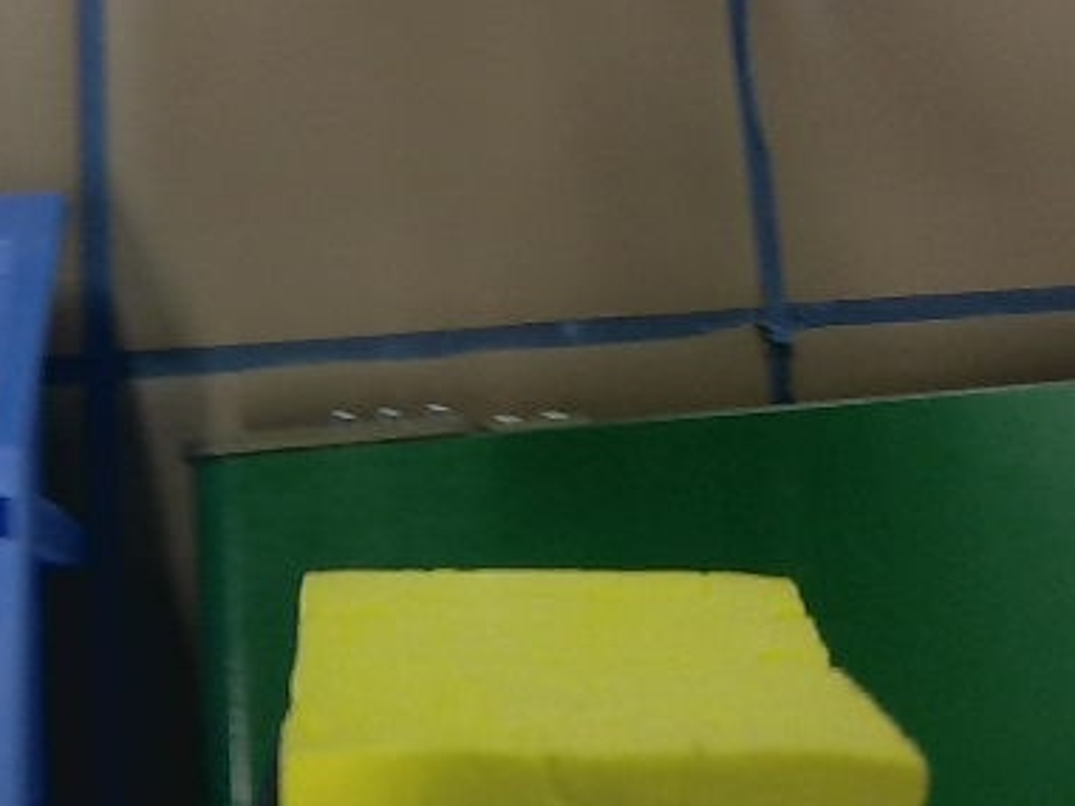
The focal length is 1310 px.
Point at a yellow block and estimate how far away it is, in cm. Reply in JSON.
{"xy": [589, 790], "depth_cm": 11.5}
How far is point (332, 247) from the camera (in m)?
0.466
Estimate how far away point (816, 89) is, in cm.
50.8
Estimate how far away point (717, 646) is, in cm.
13.8
